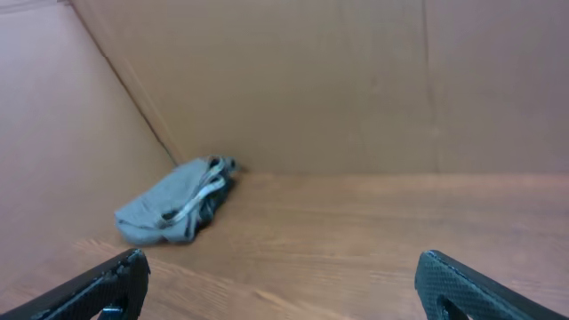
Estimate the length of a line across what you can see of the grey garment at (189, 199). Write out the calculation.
Actual size ≈ 32.7 cm
Edge pixels: (132, 242), (235, 166)
Size in pixels = √((235 − 132)² + (242 − 166)²) = 128 px
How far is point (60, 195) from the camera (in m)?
0.841
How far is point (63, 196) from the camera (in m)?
0.847
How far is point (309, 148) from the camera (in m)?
0.751
